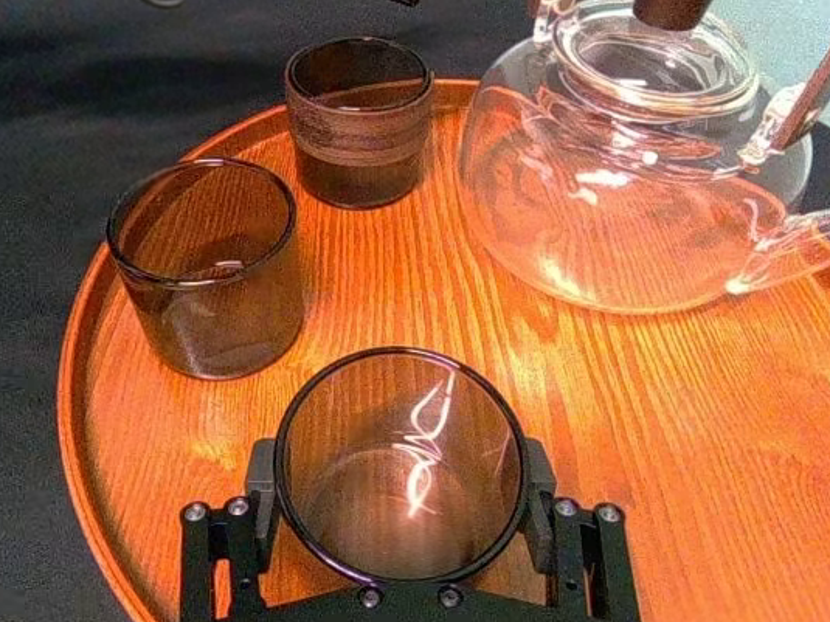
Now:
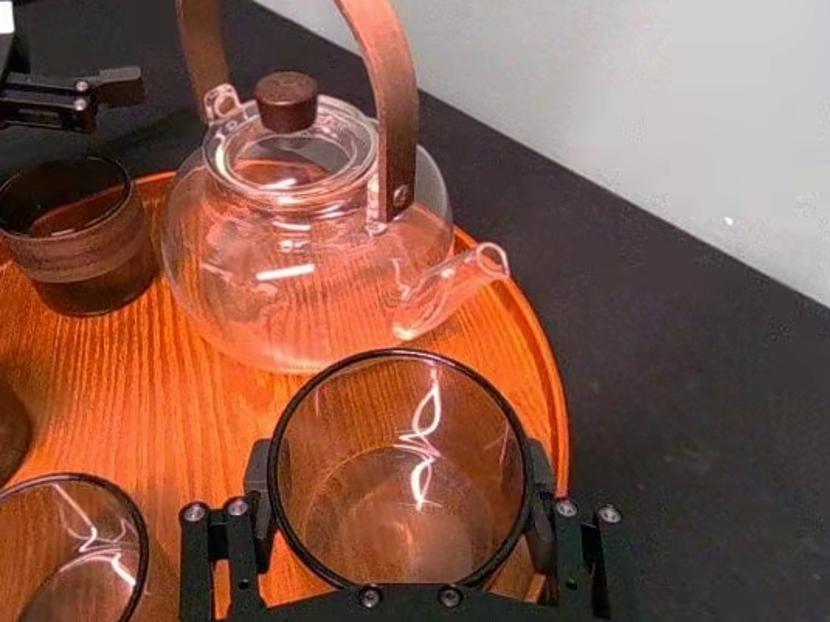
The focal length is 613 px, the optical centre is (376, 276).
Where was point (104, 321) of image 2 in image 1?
[367, 217]
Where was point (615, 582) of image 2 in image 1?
on the gripper
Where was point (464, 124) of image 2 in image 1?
hidden
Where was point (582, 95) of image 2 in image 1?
out of view
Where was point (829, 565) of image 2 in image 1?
out of view
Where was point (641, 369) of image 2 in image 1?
out of view
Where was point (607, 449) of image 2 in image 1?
out of view
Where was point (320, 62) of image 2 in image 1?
hidden
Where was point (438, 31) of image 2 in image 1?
out of view
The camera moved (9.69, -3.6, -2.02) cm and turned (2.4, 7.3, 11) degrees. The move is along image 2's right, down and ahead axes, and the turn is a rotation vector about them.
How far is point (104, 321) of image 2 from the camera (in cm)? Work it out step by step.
Same point in image 1: (367, 217)
Lens distortion: small
Without the rotation = (367, 217) rotated by (-2.4, -7.3, -11) degrees = (280, 253)
Shift in x = 280 − 104 = 176 px
Pixels from centre = 280 − 376 = -96 px
Depth = (focal length × move right − pixels from centre × move ahead) ÷ shift = (613 × 9.69 − (-96) × (-2.02)) ÷ 176 = (5939.97 − 193.92) ÷ 176 = 5746.05 ÷ 176 = 32.6 cm
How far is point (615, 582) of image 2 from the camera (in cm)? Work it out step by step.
Same point in image 1: it moves with the camera, so can't triangulate
Depth by eye ≈ 14.0 cm
